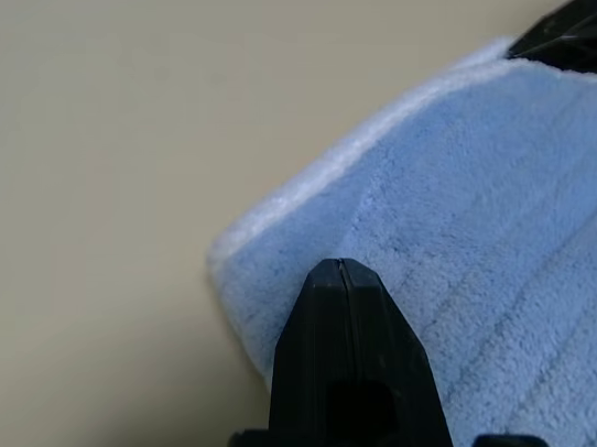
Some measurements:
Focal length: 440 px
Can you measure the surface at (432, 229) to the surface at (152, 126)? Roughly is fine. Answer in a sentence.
Measured in 3D, the distance from the surface at (432, 229) to the surface at (152, 126) is 14 centimeters.
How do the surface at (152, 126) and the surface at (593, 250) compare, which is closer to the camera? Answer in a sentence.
Checking the surface at (152, 126) against the surface at (593, 250), the one with less depth is the surface at (593, 250).
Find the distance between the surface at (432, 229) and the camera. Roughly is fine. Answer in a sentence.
The surface at (432, 229) is at a depth of 14 centimeters.
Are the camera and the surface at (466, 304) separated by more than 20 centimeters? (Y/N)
N.
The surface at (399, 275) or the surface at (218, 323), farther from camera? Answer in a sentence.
Between the surface at (399, 275) and the surface at (218, 323), the one lying at greater depth is the surface at (218, 323).
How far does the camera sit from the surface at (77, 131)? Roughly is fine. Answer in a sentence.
The surface at (77, 131) appears at a camera distance of 21 centimeters.
